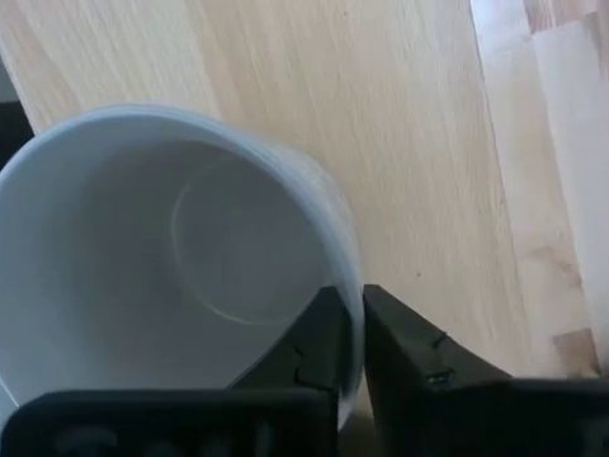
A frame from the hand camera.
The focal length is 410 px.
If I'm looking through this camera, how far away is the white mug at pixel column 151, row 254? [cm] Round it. 16
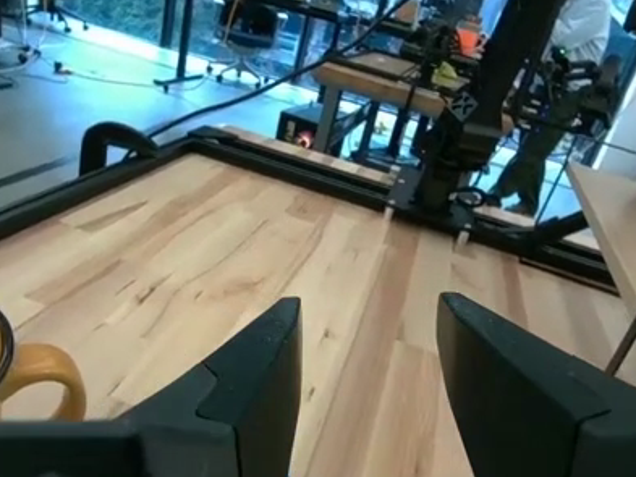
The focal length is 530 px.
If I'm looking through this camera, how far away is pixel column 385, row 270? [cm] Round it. 60
